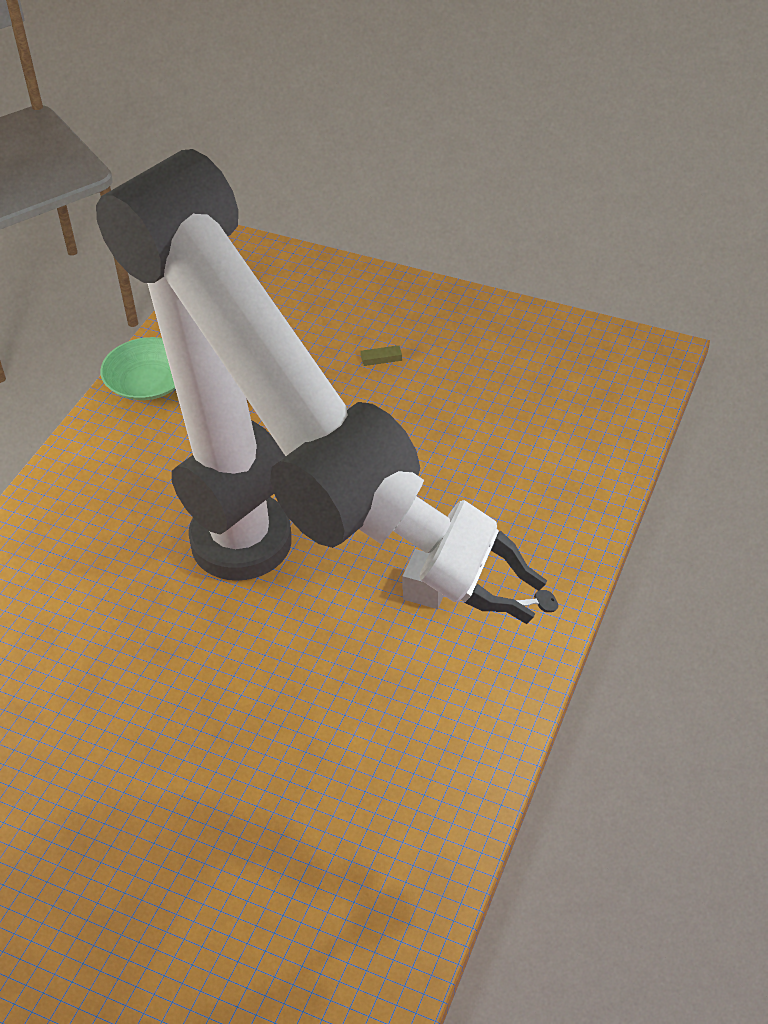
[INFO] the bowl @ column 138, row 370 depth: 206 centimetres
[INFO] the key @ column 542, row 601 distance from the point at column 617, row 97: 324 centimetres
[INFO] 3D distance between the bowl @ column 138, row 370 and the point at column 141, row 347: 4 centimetres
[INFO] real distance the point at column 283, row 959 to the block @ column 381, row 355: 96 centimetres
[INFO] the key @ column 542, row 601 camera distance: 139 centimetres
